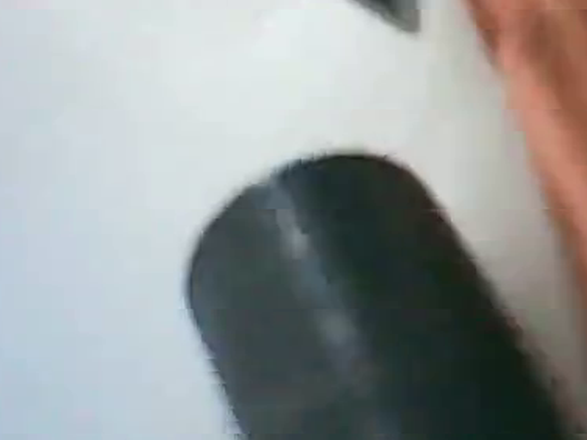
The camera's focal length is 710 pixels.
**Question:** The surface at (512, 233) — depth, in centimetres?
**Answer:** 12.7 cm.

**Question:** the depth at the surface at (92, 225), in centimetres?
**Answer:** 11.5 cm.

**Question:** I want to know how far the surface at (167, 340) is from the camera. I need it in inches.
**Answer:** 5.1 in.

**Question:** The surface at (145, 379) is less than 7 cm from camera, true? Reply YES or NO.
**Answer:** NO.

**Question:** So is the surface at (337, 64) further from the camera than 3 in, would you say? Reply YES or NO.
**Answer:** YES.

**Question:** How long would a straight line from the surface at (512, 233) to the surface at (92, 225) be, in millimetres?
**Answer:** 72 mm.

